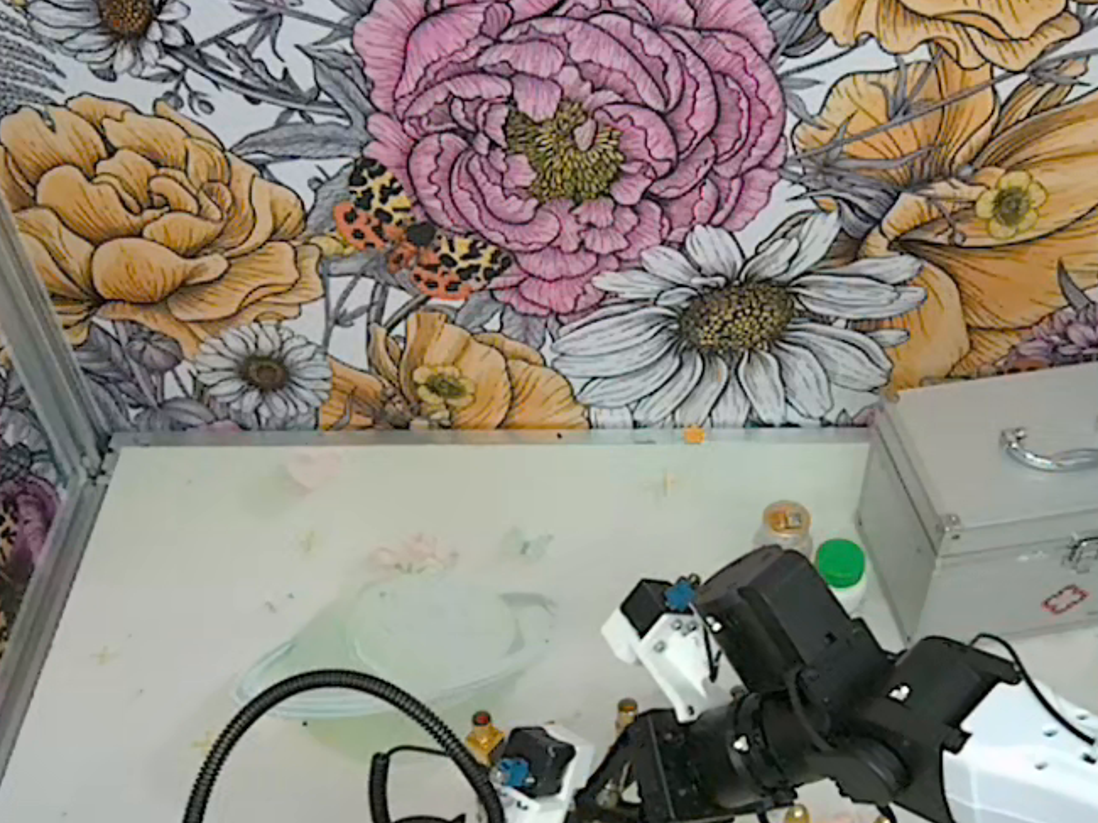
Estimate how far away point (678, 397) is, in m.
1.255
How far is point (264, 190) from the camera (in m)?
1.070
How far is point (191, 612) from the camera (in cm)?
112.1
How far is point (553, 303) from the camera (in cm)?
115.8
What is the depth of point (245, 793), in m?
0.686
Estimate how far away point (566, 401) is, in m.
1.253
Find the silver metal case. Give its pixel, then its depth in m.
(1097, 497), 1.018 m
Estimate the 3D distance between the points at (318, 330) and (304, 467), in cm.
13.4
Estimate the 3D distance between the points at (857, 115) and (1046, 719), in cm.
61.4
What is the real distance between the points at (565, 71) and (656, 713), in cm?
53.8
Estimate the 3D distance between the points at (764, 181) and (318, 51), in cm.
36.6
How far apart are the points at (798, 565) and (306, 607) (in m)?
0.601
